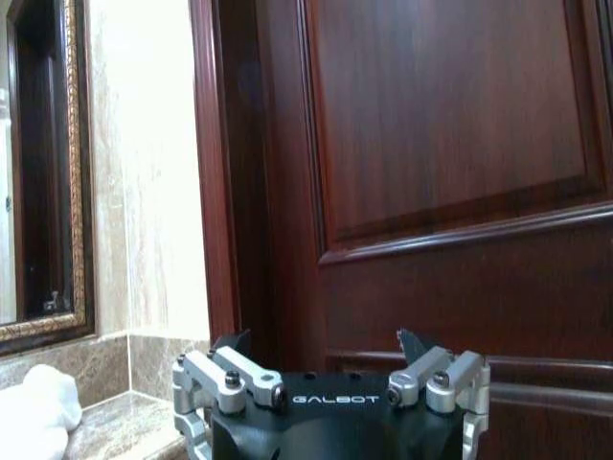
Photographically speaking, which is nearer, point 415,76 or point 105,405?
point 415,76

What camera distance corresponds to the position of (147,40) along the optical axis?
829mm

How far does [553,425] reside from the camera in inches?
15.16

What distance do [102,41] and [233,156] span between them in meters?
0.600

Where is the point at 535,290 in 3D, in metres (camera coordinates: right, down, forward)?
(0.290, 0.054, 0.396)

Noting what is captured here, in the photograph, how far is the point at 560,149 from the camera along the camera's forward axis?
38.3cm

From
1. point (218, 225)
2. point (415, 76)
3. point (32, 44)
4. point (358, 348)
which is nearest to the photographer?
point (415, 76)

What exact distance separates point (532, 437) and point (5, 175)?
2355 mm

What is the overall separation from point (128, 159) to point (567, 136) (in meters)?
0.973

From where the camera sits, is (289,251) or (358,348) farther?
(289,251)

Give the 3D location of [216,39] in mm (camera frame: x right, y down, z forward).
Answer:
(-188, -296, 626)

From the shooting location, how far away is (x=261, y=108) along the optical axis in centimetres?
68.9

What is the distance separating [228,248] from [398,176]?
12.94 inches

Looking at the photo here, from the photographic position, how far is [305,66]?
0.627 meters

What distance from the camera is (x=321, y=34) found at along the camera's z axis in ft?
1.983

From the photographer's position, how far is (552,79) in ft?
1.275

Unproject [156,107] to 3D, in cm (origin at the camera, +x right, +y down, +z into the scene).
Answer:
(-39.5, -24.5, 79.6)

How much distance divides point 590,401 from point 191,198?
0.713 meters

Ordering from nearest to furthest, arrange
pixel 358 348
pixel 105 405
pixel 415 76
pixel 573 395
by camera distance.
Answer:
pixel 573 395
pixel 415 76
pixel 358 348
pixel 105 405

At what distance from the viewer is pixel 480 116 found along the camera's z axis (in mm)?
438

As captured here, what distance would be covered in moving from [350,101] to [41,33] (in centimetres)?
170.9

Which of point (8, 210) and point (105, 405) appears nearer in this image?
point (105, 405)

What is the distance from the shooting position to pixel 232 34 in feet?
2.148
